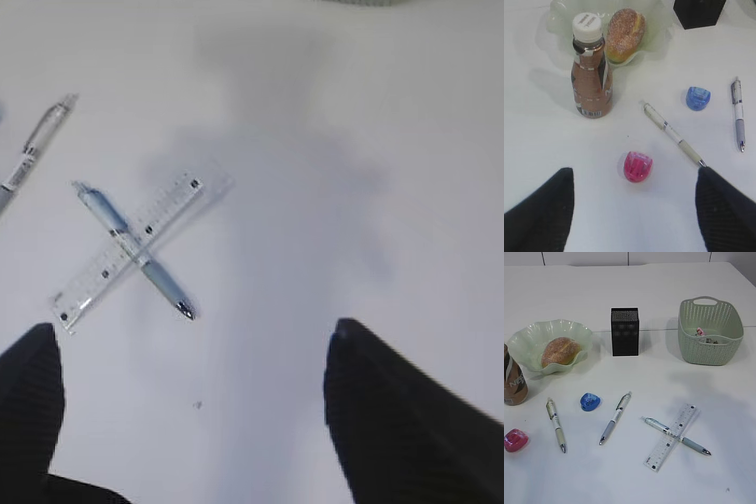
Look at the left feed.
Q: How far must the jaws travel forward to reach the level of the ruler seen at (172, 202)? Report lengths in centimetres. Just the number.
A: 26.4
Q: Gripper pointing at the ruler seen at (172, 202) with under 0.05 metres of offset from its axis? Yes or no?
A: no
